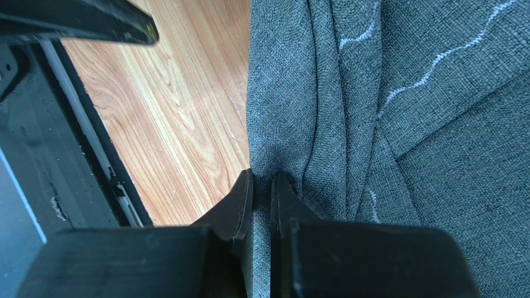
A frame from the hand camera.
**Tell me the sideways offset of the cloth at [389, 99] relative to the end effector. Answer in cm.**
Right 5.9 cm

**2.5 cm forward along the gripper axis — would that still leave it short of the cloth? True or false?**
False

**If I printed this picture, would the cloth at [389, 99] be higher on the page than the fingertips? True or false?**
True

